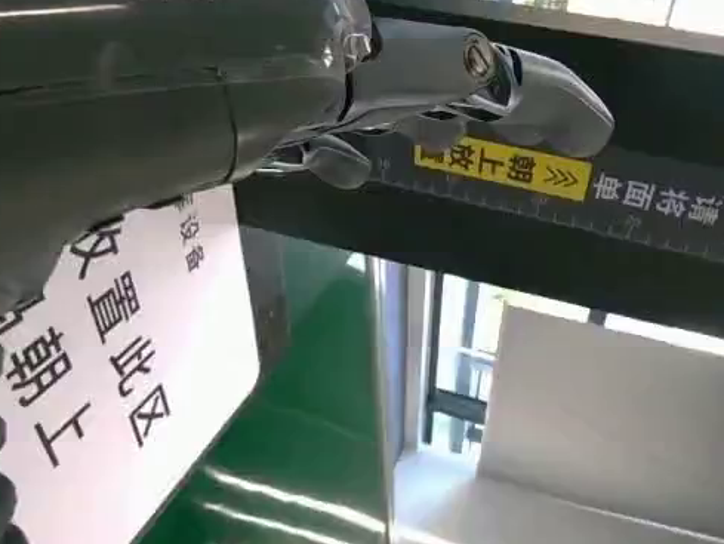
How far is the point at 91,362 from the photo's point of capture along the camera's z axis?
1.008 feet

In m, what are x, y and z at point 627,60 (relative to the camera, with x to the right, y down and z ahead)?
(0.110, -0.088, 0.255)

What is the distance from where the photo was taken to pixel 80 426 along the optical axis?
0.310m

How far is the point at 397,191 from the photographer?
331 millimetres

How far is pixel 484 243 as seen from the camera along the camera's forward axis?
0.323 metres

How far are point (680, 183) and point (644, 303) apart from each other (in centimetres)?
6.4

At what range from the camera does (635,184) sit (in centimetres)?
27.4

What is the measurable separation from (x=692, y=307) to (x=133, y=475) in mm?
305

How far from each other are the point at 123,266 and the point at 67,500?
113 mm

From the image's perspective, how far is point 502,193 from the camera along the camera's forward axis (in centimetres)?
30.5

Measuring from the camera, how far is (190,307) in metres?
0.374

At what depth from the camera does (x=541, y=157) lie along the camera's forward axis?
11.35 inches

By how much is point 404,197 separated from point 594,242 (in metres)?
0.099

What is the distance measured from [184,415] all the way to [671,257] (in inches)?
11.42

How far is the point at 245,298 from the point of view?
1.415 feet

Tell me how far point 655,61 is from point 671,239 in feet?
0.263

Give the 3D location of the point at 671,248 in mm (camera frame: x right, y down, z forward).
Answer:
(144, -11, 280)

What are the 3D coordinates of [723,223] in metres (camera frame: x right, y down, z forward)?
(0.161, -0.022, 0.265)
